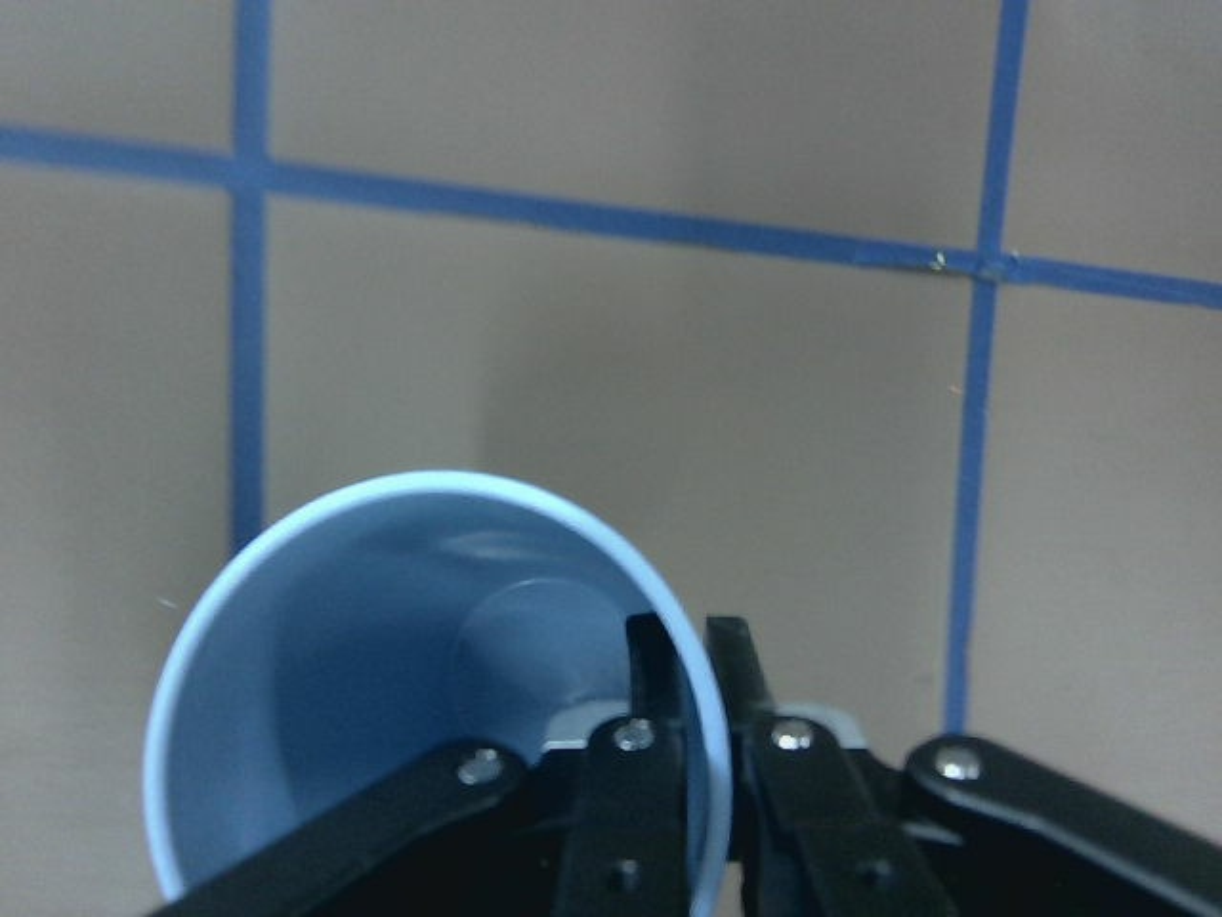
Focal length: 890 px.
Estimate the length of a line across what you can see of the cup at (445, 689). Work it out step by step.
Real span ~ 9.1 cm
Opposite edges: (159, 681), (720, 697)
Span in the image = sqrt((720 - 159)**2 + (697 - 681)**2) = 561 px
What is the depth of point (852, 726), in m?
0.118
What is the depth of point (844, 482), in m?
0.313
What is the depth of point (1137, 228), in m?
0.336
